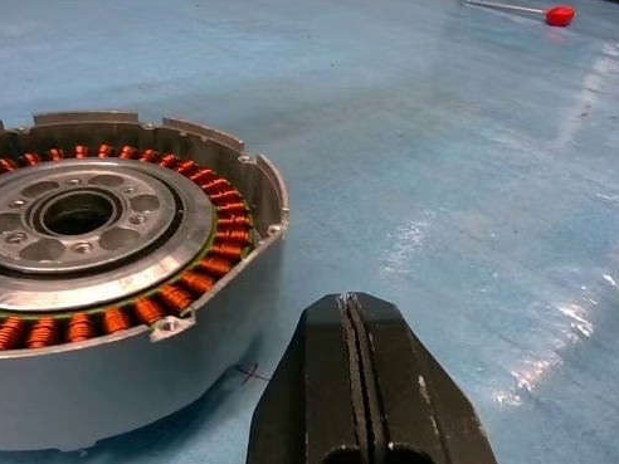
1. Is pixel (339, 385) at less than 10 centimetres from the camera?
Yes.
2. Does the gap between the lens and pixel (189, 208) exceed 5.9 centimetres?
Yes.
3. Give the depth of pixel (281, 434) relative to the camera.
~6.4 centimetres.
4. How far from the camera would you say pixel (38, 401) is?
~7.8 centimetres.
